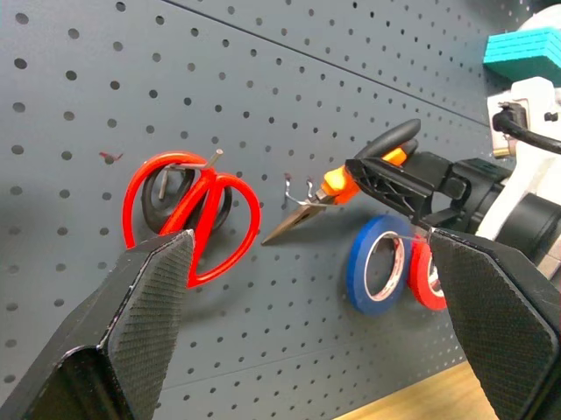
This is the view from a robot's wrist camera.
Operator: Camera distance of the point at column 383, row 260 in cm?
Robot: Roughly 42.0 cm.
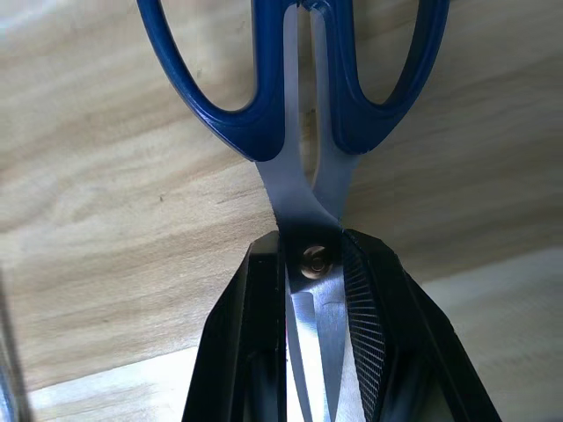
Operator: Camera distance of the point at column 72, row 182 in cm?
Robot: Roughly 14.7 cm.
